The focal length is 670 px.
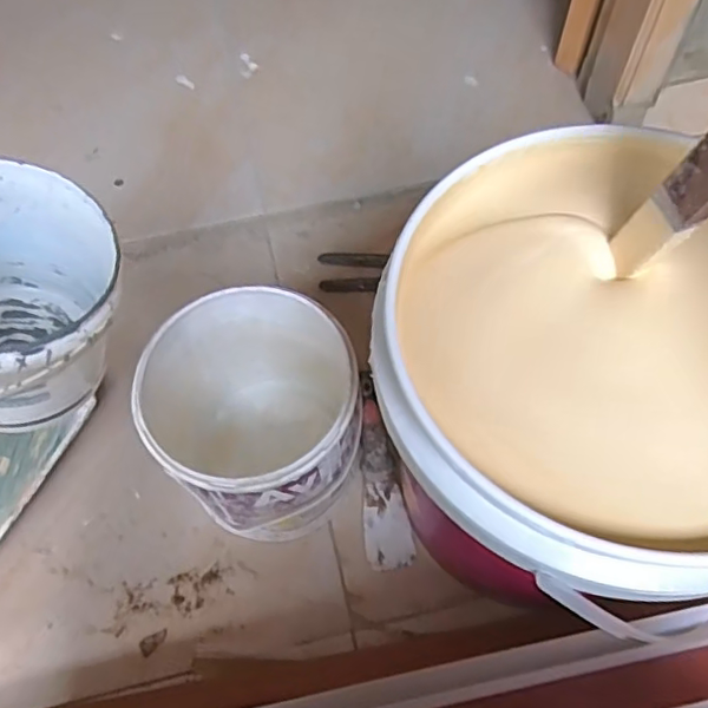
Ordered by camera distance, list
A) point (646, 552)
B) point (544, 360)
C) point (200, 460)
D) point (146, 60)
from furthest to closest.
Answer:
point (146, 60) > point (200, 460) > point (544, 360) > point (646, 552)

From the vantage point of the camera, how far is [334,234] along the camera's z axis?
2.733ft

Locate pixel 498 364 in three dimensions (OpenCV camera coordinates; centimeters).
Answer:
(8.8, 0.6, 40.6)

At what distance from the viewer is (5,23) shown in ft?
3.447

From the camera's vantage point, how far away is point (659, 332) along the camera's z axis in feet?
1.346

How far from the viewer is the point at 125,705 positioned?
58.3 cm

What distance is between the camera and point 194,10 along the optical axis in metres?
1.025

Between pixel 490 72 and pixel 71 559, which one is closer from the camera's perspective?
pixel 71 559

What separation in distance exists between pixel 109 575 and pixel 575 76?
846 millimetres

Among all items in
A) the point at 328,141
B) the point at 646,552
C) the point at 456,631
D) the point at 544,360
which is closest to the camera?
the point at 646,552

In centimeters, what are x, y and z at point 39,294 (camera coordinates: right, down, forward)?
(-21.7, -4.1, 46.2)

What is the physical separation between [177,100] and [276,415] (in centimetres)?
49.7

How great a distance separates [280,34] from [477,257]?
0.710 m

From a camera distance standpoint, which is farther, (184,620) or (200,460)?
(200,460)

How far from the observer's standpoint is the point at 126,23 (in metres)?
1.027

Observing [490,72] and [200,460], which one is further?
[490,72]

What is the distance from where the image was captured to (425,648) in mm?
604

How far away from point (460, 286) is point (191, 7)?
84.0cm

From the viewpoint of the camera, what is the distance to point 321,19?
3.276ft

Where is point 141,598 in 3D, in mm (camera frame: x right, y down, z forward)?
(-202, 232, 635)

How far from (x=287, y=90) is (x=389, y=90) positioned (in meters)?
0.142

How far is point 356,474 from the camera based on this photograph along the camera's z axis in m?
0.673

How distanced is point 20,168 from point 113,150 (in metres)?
0.541
